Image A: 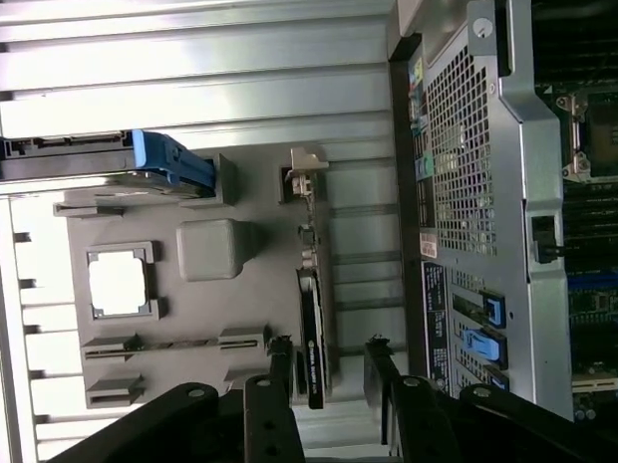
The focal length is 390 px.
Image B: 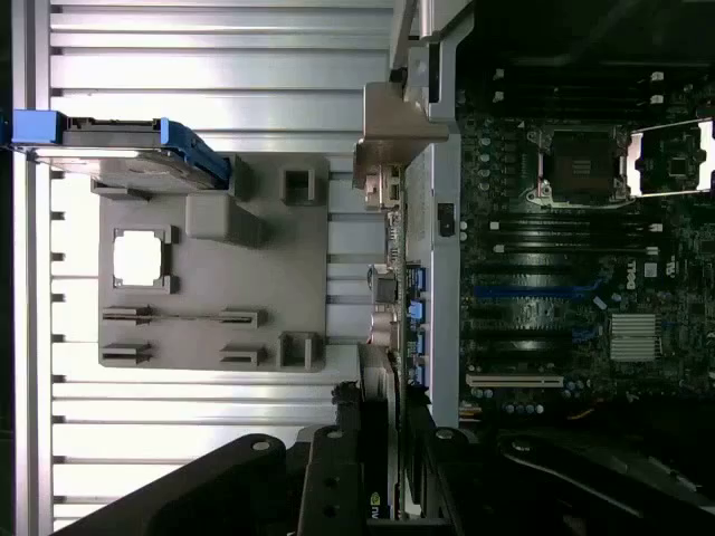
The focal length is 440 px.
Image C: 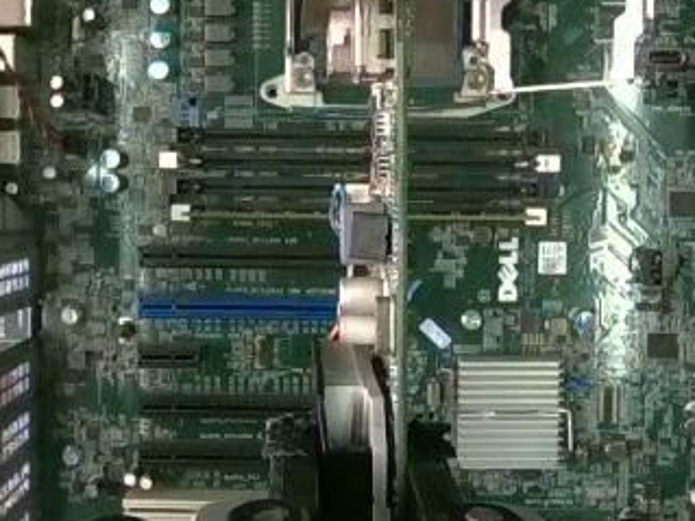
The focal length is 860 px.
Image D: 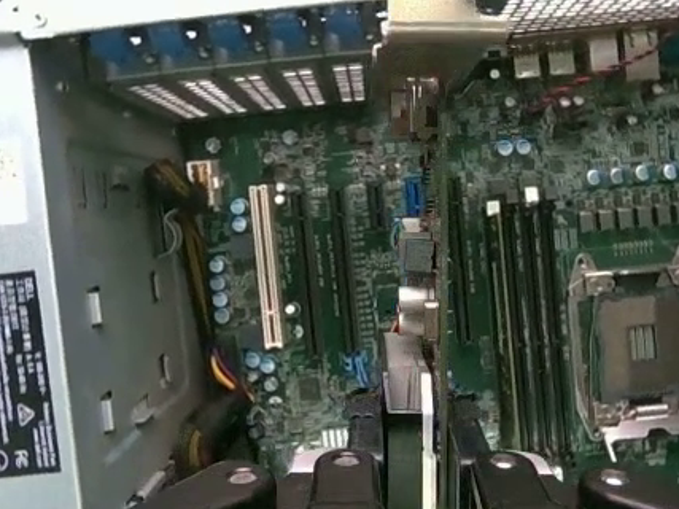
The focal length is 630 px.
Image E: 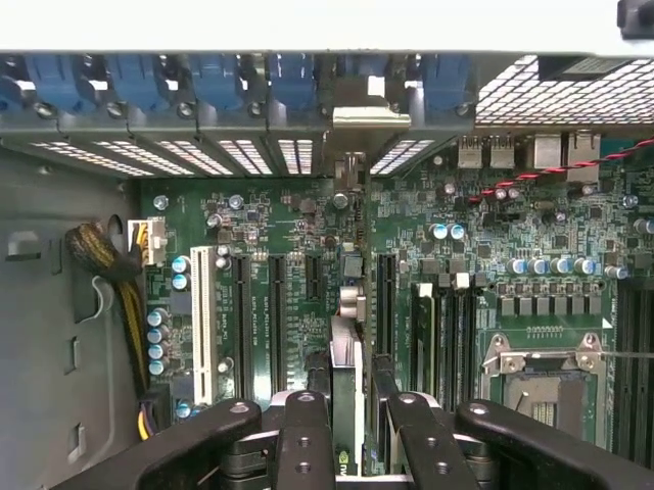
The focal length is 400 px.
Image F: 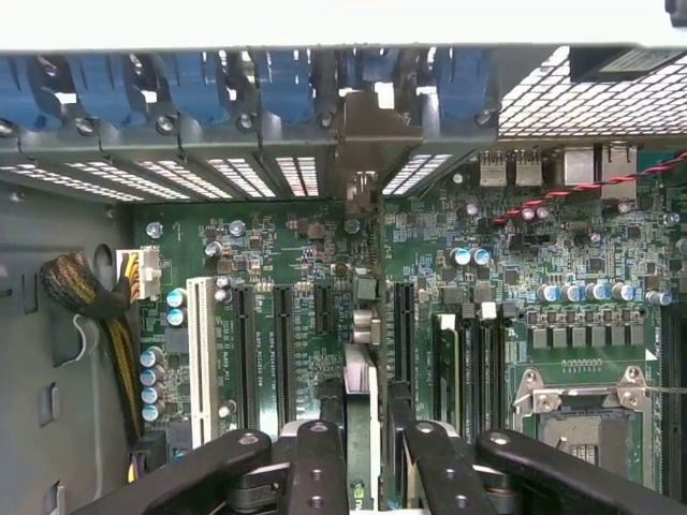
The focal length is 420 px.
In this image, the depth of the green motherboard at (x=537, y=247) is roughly 9 inches.
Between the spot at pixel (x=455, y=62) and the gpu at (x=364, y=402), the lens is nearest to the spot at pixel (x=455, y=62).
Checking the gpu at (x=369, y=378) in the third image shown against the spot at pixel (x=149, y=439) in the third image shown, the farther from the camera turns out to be the spot at pixel (x=149, y=439) in the third image shown.
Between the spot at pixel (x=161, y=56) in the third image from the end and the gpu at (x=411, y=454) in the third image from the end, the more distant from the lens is the spot at pixel (x=161, y=56) in the third image from the end.
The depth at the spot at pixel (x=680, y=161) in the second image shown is 15 inches.
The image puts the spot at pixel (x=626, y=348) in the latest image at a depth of 9 inches.
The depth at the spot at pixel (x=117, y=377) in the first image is 13 inches.
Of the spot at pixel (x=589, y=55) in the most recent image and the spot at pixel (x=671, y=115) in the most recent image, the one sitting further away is the spot at pixel (x=671, y=115) in the most recent image.
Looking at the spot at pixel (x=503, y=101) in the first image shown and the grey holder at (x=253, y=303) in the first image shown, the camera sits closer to the spot at pixel (x=503, y=101) in the first image shown.
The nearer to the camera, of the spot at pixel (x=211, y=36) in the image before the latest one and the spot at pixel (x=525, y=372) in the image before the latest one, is the spot at pixel (x=211, y=36) in the image before the latest one.
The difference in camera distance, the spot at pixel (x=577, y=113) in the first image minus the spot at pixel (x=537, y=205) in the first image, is 6 inches.
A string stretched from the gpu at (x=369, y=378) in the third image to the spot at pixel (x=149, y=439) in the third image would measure 9 inches.
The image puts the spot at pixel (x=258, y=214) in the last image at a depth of 8 inches.
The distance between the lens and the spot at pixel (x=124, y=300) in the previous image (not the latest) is 8 inches.
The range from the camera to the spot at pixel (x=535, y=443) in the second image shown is 4 inches.
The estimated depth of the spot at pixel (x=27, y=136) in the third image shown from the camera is 13 inches.
